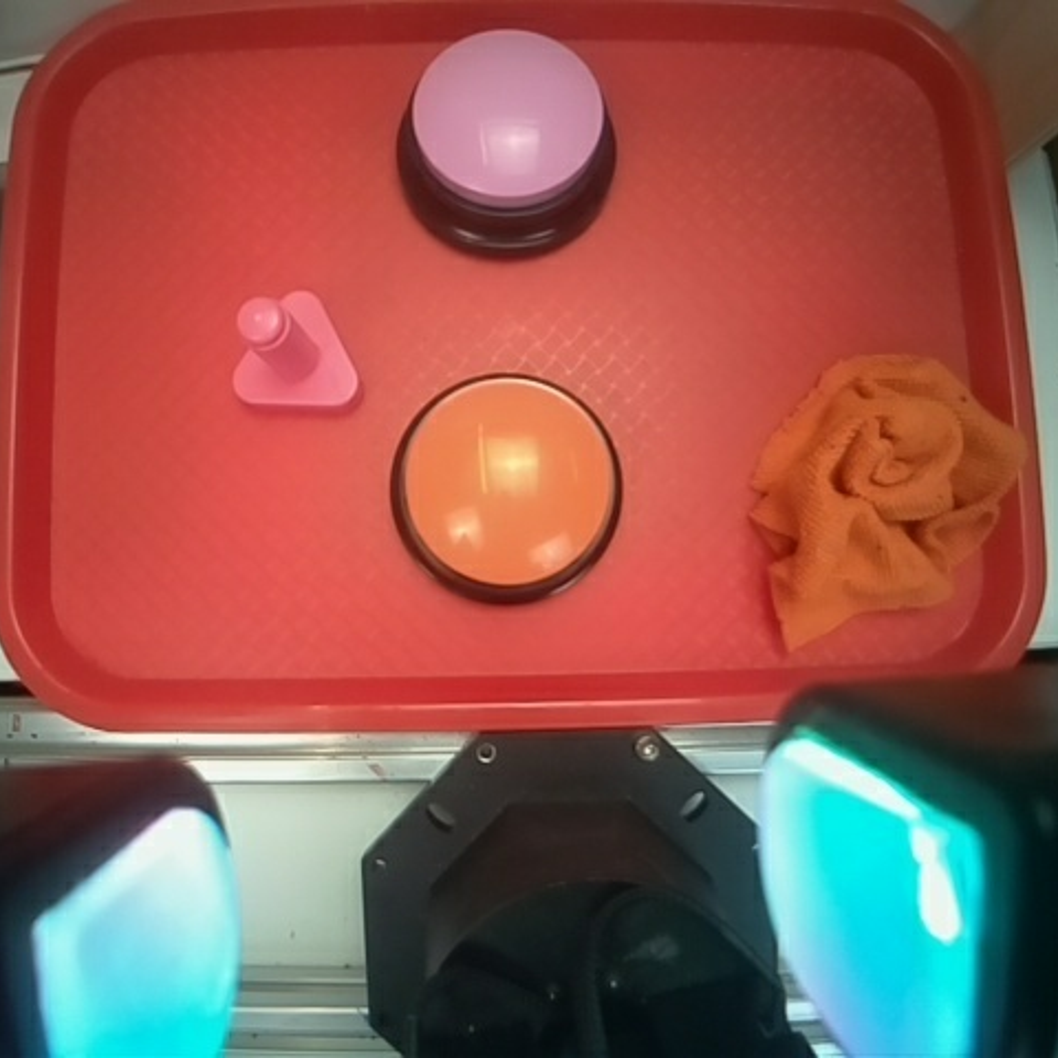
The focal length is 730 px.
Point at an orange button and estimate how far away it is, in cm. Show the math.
Location: (505, 488)
Endpoints: (506, 375), (506, 600)
Size in pixels = 600 - 375 = 225 px
Actual size ~ 7.7 cm
Depth = focal length * actual size / size in pixels = 730 * 7.7 / 225 = 25.0 cm
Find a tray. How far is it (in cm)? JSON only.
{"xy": [58, 638], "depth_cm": 26.6}
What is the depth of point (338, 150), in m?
0.282
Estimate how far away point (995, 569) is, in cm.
27.1
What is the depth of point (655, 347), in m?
0.279
